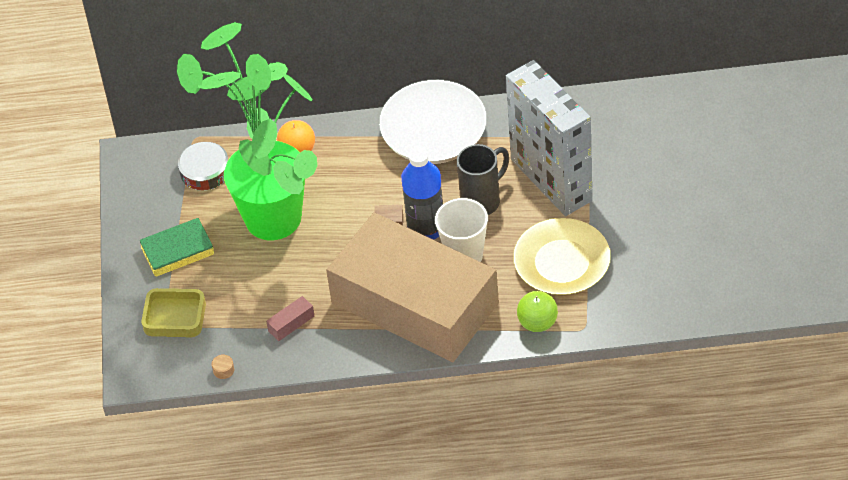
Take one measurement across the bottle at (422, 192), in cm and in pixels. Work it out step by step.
Actual size: about 6.1 cm
Endpoints: (403, 195), (441, 191)
Size in pixels = sqrt((441 - 403)^2 + (195 - 191)^2) = 38 px
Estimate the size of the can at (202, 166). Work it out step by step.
Actual size: about 7.8 cm
Endpoints: (178, 166), (224, 166)
Size in pixels = 224 - 178 = 46 px
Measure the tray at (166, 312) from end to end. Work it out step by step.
Actual size: about 10.2 cm
Endpoints: (143, 312), (204, 312)
Size in pixels = 204 - 143 = 61 px
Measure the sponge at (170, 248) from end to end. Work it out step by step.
Actual size: about 10.7 cm
Endpoints: (146, 258), (207, 235)
Size in pixels = sqrt((207 - 146)^2 + (258 - 235)^2) = 65 px
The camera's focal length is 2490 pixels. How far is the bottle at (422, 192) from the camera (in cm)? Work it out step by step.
Depth = focal length * actual size / size in pixels = 2490 * 6.1 / 38 = 399.7 cm
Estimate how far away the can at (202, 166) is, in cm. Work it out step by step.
Depth = focal length * actual size / size in pixels = 2490 * 7.8 / 46 = 422.2 cm
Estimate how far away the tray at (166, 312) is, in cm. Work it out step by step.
Depth = focal length * actual size / size in pixels = 2490 * 10.2 / 61 = 416.4 cm
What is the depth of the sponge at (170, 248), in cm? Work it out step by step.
Depth = focal length * actual size / size in pixels = 2490 * 10.7 / 65 = 409.9 cm
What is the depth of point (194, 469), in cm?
469.4
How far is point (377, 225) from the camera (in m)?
3.998
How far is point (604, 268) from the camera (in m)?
4.004
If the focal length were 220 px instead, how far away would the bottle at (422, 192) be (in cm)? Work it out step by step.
Depth = focal length * actual size / size in pixels = 220 * 6.1 / 38 = 35.3 cm
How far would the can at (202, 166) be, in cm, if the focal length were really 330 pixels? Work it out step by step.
Depth = focal length * actual size / size in pixels = 330 * 7.8 / 46 = 56.0 cm
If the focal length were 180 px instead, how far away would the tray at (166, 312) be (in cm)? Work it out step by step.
Depth = focal length * actual size / size in pixels = 180 * 10.2 / 61 = 30.1 cm
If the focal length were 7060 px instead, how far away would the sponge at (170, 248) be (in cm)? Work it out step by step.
Depth = focal length * actual size / size in pixels = 7060 * 10.7 / 65 = 1162.2 cm
